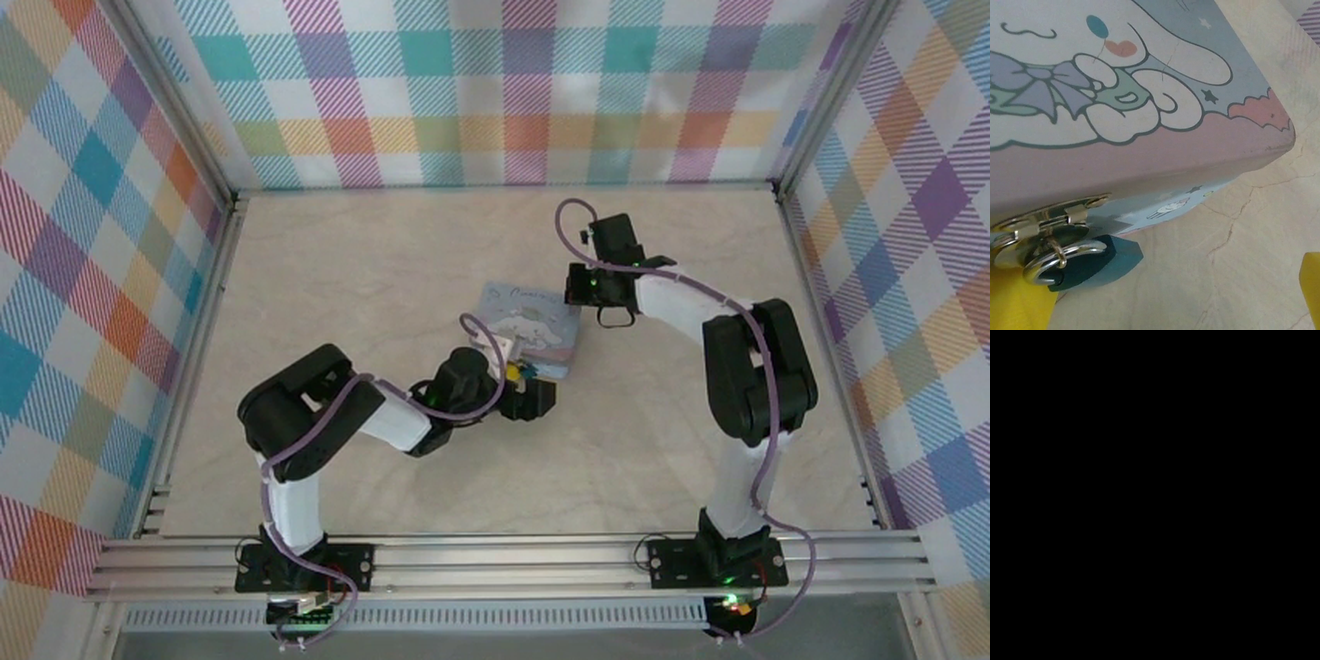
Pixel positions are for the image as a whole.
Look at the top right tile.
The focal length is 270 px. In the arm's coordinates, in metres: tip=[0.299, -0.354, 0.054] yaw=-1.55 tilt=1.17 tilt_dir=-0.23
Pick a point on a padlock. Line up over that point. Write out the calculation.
Padlock: at (1099, 264)
Going straight down, the gripper lands at: (1139, 288)
Offset right in the picture ≈ -0.028 m
Offset up in the picture ≈ -0.002 m
Picture right, in the arm's axes = (cos(yaw), sin(yaw)) = (cos(-1.55), sin(-1.55)) = (0.021, -1.000)
Picture up, in the arm's axes = (-sin(yaw), cos(yaw)) = (1.000, 0.021)
Move = offset right · picture right + offset up · picture up = -0.028 · (0.021, -1.000) + (-0.002) · (1.000, 0.021) = (-0.003, 0.028) m
Goal = tip + move = (0.299, -0.354) + (-0.003, 0.028) = (0.296, -0.326) m
Distance to move = √((-0.003)² + 0.028²) = 0.028 m
Lined up already (within 0.02 m)? 0.028 ≥ 0.02, so no
